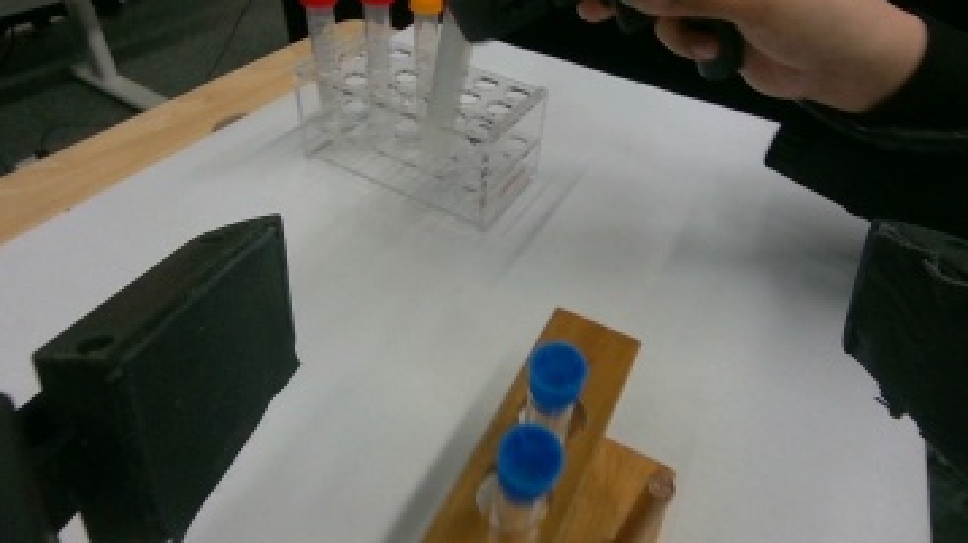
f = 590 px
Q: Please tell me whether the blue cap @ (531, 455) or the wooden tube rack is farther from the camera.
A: The wooden tube rack.
